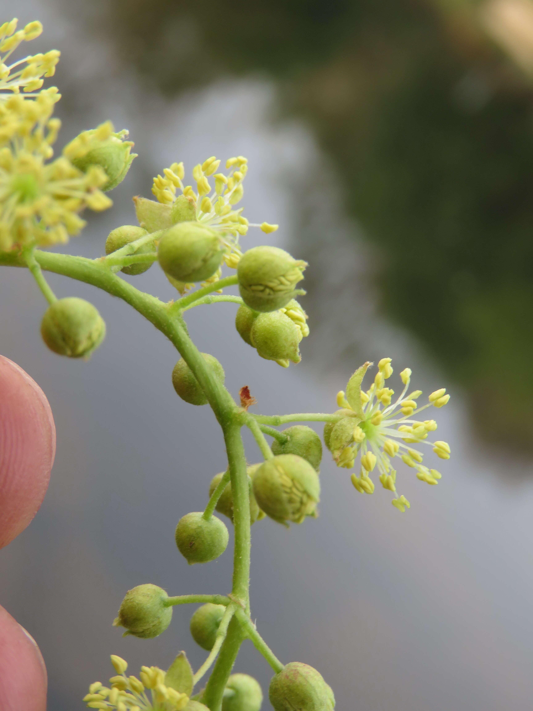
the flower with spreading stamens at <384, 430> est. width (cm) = 1.1
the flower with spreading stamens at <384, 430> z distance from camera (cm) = 7.1
